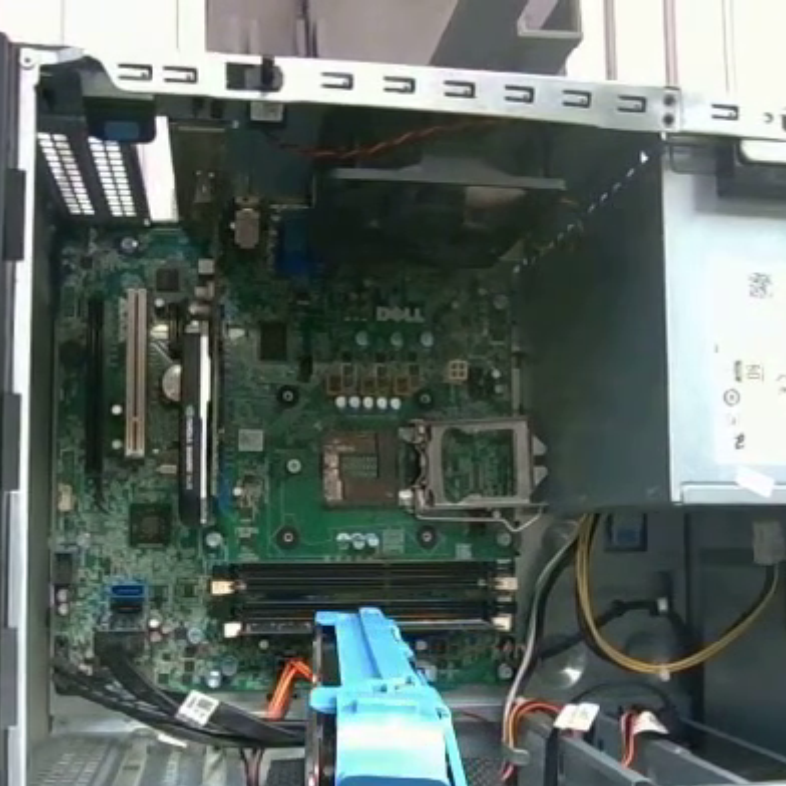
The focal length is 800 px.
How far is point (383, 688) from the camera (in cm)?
14.6
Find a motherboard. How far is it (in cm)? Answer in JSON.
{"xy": [291, 440], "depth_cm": 42.2}
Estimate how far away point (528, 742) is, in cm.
40.1
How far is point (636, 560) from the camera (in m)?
0.45
